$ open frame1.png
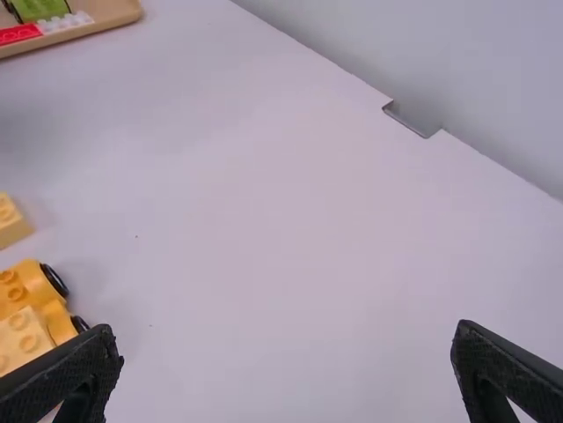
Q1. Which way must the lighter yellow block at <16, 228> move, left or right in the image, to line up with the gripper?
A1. right

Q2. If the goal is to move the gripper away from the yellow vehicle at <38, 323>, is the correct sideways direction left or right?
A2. right

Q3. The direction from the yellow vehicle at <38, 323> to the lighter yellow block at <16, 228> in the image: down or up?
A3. up

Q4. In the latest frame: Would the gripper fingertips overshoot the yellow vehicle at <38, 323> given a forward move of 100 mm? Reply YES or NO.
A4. YES

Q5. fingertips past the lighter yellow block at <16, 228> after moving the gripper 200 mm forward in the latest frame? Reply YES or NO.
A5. YES

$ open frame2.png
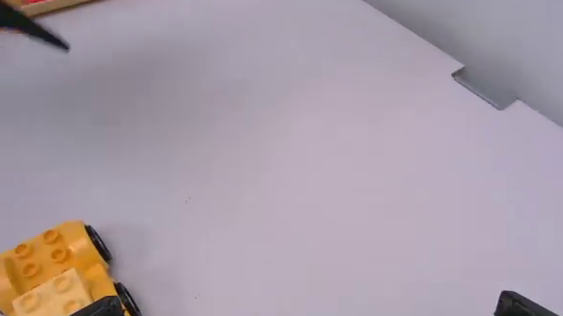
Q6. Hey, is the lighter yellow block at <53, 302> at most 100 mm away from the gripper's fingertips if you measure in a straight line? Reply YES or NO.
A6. NO

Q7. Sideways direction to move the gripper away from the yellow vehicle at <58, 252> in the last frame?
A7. right

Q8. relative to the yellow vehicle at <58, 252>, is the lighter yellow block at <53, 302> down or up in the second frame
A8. down

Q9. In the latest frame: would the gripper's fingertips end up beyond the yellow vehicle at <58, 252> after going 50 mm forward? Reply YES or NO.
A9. NO

